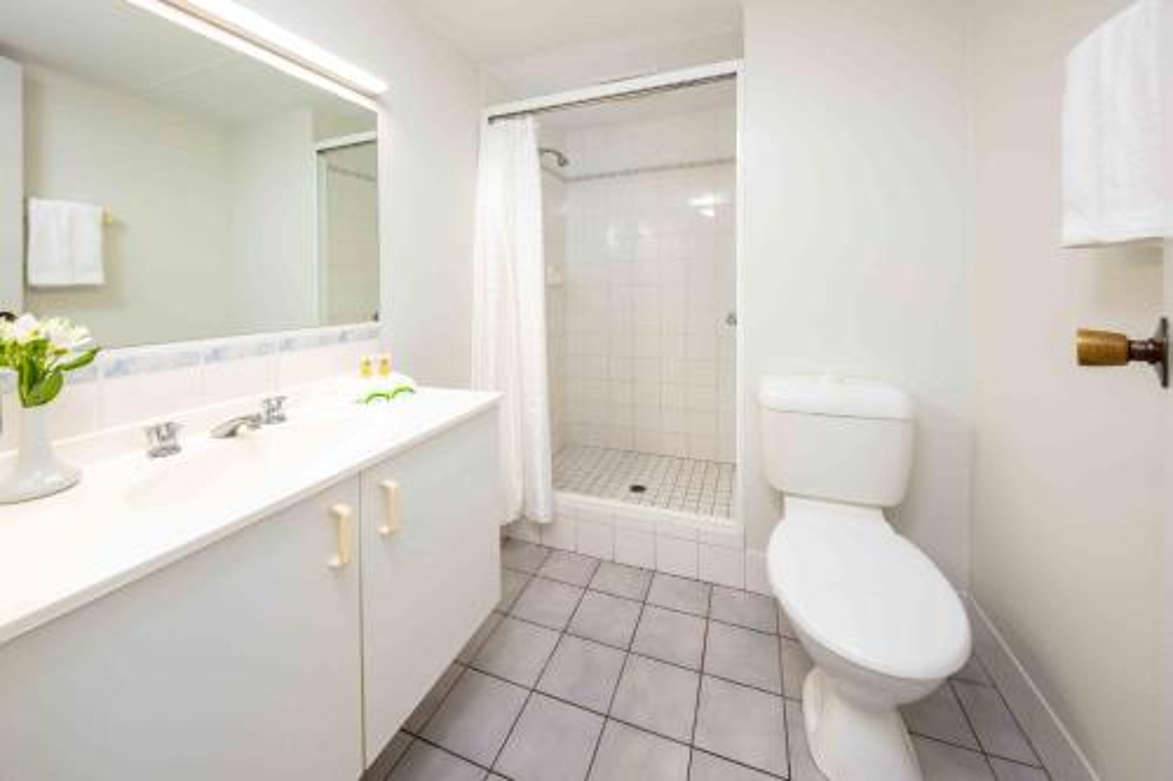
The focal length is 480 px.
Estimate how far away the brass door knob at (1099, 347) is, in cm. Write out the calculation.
Opposite edges: (1075, 346), (1130, 346)
Actual span ≈ 8.9 cm
Span in pixels = 1130 - 1075 = 55 px
Distance from the camera = focal length × actual span / span in pixels = 480 × 8.9 / 55 = 77.7 cm
